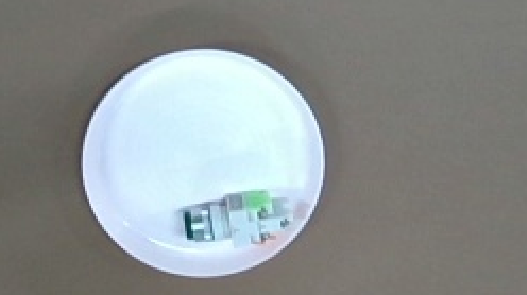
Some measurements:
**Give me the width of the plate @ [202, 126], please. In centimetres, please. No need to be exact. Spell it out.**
Eighteen centimetres.

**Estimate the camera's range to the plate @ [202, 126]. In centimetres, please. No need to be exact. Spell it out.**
Sixty-three centimetres.

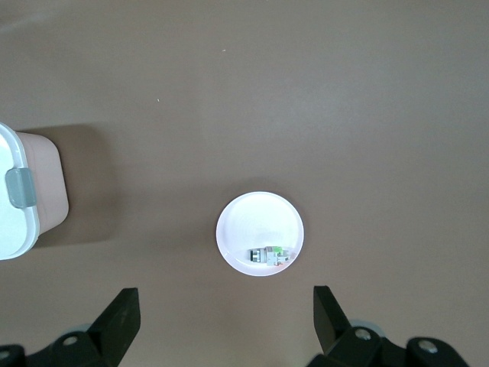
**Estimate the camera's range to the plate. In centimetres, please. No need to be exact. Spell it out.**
Sixty-three centimetres.

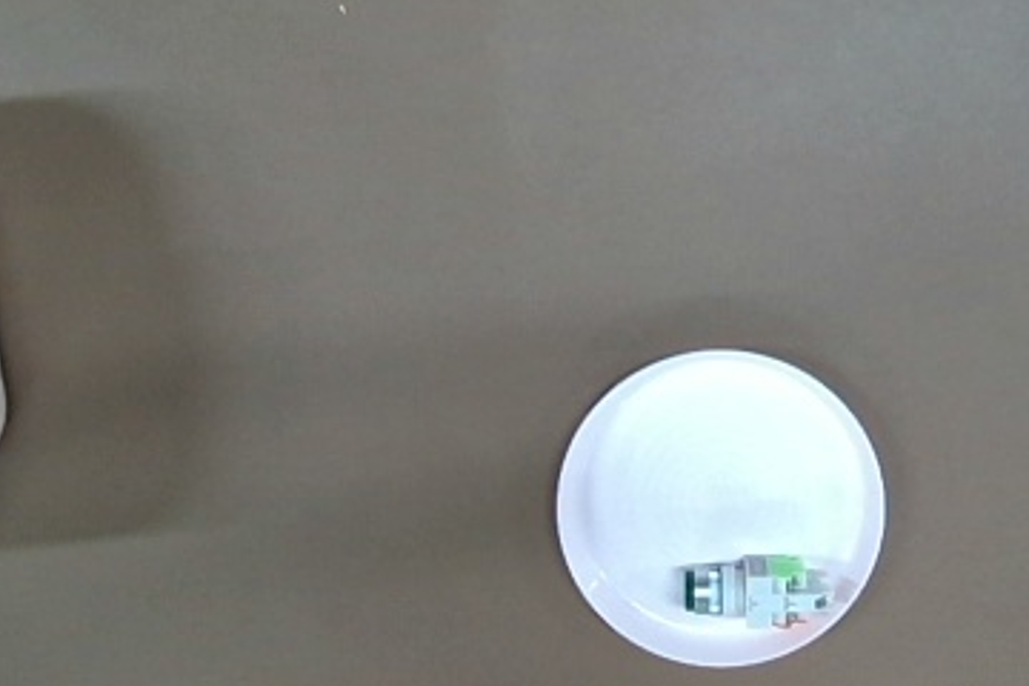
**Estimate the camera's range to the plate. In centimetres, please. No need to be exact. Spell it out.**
Sixty-three centimetres.

